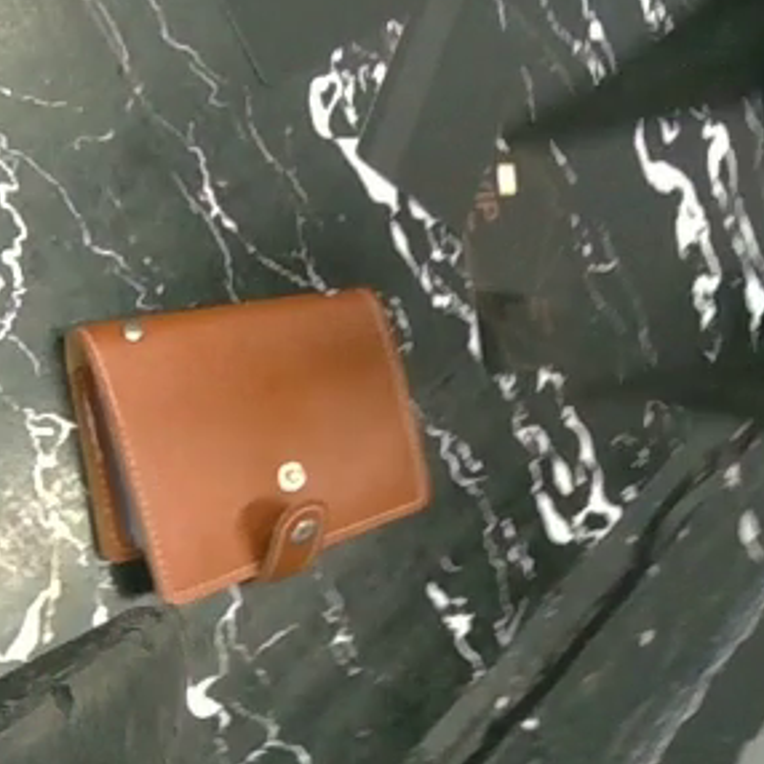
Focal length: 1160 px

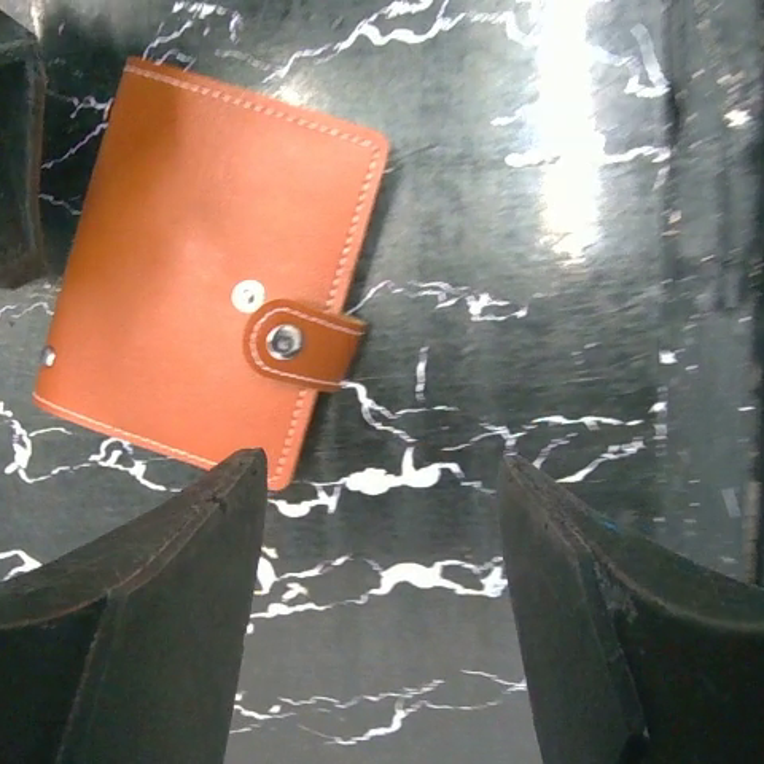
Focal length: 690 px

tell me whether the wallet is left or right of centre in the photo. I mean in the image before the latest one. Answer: left
